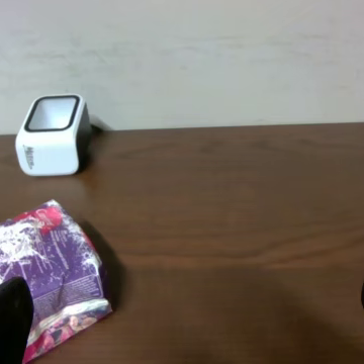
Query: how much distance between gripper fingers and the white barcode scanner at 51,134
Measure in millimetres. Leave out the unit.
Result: 410
